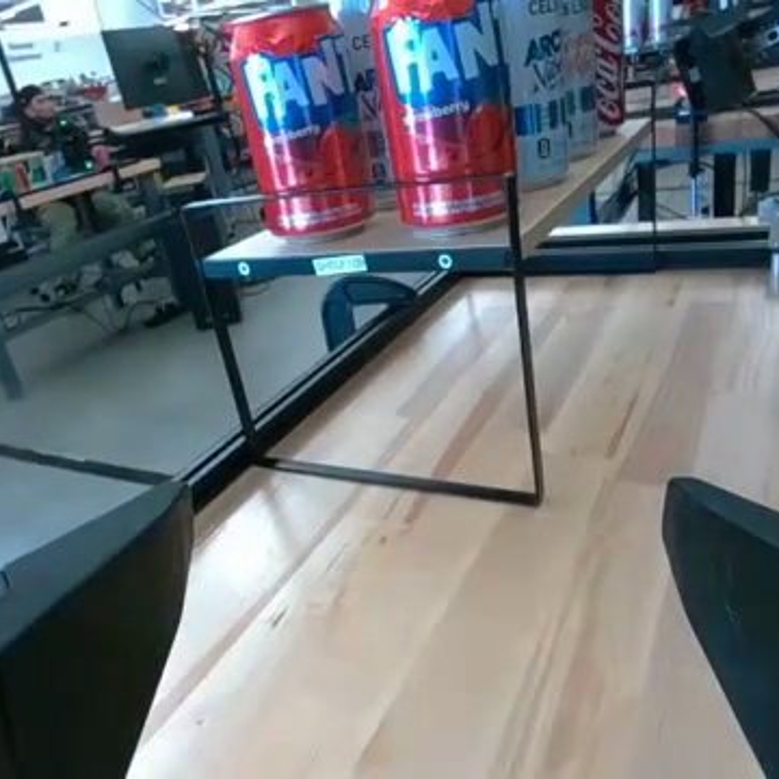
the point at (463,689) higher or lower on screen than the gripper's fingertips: lower
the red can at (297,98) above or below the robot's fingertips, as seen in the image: above
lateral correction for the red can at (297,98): 5 centimeters left
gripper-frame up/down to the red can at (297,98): 8 centimeters up
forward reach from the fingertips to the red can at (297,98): 31 centimeters
